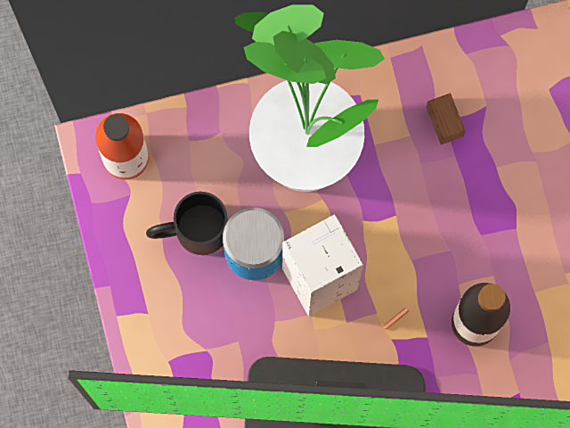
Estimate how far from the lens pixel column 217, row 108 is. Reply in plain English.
Pixel column 217, row 108 has a depth from the camera of 2.95 m.
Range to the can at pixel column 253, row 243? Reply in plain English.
The camera is separated from the can at pixel column 253, row 243 by 2.81 m.
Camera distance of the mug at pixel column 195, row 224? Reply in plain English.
The camera is separated from the mug at pixel column 195, row 224 by 2.92 m.
